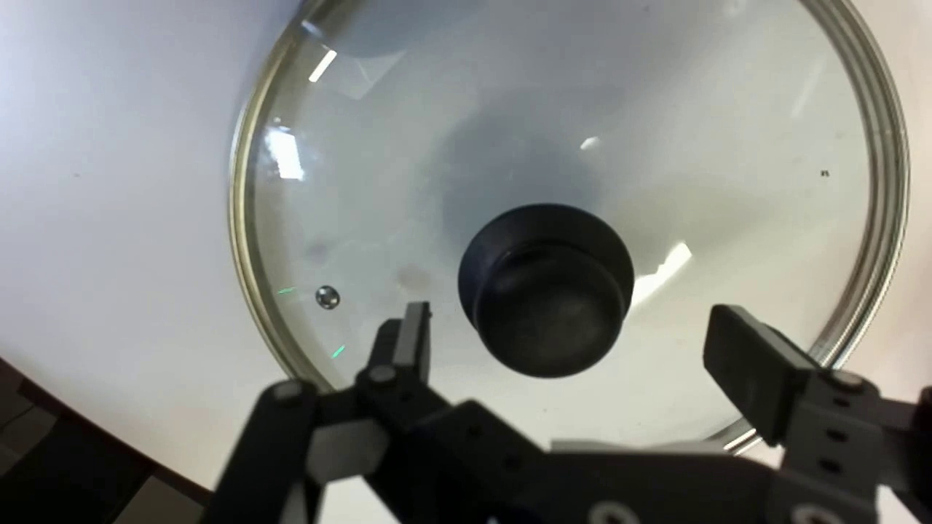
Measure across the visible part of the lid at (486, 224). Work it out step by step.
Actual size ≈ 27.2 cm
Opposite edges: (232, 224), (903, 224)
Size in pixels = 903 − 232 = 671 px
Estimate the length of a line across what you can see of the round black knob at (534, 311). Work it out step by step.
Actual size ≈ 5.6 cm
Opposite edges: (513, 369), (573, 208)
Size in pixels = √((573 − 513)² + (369 − 208)²) = 172 px
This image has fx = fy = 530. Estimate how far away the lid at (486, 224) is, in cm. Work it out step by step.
Depth = focal length × actual size / size in pixels = 530 × 27.2 / 671 = 21.5 cm
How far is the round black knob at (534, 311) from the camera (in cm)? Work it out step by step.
Depth = focal length × actual size / size in pixels = 530 × 5.6 / 172 = 17.3 cm
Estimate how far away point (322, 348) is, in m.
0.254
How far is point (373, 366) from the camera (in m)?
0.120
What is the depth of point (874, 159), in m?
0.206
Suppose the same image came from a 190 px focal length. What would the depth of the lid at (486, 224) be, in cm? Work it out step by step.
Depth = focal length × actual size / size in pixels = 190 × 27.2 / 671 = 7.7 cm
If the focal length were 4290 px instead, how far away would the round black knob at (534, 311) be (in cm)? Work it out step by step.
Depth = focal length × actual size / size in pixels = 4290 × 5.6 / 172 = 139.7 cm
